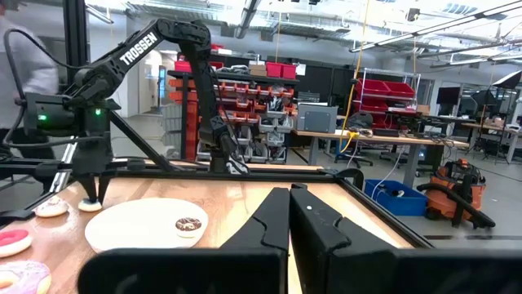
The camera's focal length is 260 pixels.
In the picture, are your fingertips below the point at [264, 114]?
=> yes
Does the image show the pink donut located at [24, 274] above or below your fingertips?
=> below
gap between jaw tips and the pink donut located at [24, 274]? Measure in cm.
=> about 37.1 centimetres
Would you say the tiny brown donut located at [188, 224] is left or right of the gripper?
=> left
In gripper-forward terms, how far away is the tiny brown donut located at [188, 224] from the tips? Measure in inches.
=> about 11.6 inches
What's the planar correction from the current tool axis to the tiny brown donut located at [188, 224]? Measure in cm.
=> left: 14.3 centimetres, down: 23.5 centimetres
